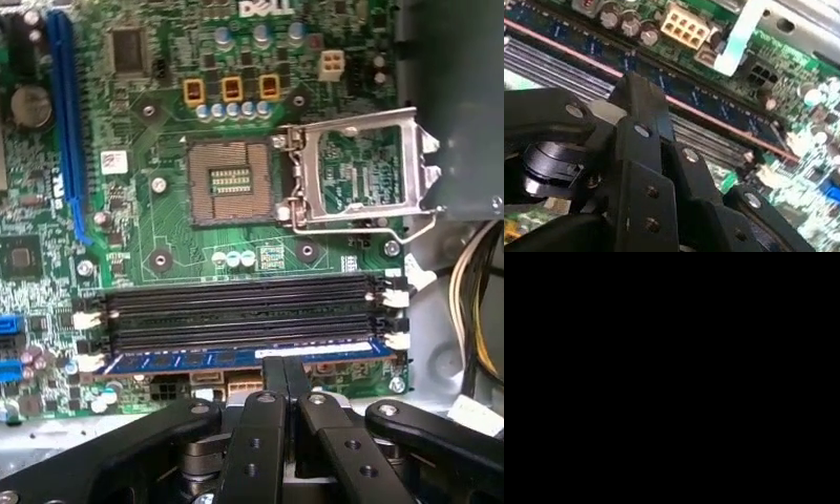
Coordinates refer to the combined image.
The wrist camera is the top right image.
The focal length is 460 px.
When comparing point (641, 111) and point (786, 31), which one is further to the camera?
point (786, 31)

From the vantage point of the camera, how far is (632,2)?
190 millimetres

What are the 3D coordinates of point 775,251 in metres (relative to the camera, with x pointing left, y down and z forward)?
(-0.023, 0.029, 0.107)

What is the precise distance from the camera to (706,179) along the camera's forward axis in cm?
11.8

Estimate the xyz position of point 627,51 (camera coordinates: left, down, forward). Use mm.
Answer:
(19, -32, 191)

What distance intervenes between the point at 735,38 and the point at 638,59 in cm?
4.1

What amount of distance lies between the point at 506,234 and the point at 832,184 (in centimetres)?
17.8

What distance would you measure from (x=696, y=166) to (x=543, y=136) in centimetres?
4.3

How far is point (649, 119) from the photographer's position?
133 millimetres

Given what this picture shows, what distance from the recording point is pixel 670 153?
0.12m

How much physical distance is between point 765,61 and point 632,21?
6.6 centimetres

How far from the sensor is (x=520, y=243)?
2.91 inches

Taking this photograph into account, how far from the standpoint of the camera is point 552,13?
0.18 m

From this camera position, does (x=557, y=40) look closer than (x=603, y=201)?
No

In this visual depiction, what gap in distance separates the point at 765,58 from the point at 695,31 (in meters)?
0.04

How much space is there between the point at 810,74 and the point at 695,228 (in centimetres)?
14.1

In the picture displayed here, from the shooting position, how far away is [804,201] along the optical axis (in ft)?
0.85

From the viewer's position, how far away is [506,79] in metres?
0.20

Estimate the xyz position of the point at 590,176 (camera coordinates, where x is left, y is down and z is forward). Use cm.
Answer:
(1.9, 1.2, 10.8)

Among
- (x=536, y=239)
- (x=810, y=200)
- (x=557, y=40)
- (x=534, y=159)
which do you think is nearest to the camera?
(x=536, y=239)

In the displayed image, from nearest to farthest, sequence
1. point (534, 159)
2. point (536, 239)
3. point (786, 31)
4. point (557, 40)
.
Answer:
point (536, 239) → point (534, 159) → point (557, 40) → point (786, 31)

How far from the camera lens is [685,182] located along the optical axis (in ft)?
0.37

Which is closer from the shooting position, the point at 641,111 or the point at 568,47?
the point at 641,111
